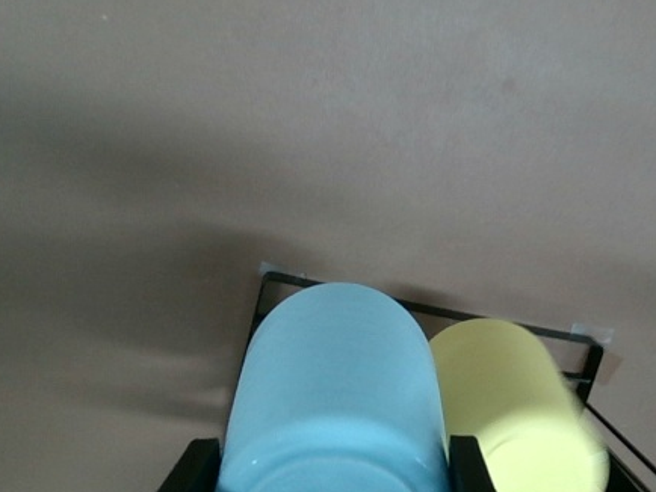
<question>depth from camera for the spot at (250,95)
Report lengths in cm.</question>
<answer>It's about 33.0cm away.</answer>
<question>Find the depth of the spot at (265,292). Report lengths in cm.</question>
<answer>About 35.7cm from the camera.</answer>
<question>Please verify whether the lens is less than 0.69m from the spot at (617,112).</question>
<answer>yes</answer>
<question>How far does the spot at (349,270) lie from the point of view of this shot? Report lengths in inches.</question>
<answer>Looks like 14.2in.</answer>
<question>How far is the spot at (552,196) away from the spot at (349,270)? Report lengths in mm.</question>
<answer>About 136mm.</answer>
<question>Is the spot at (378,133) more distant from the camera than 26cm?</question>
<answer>yes</answer>
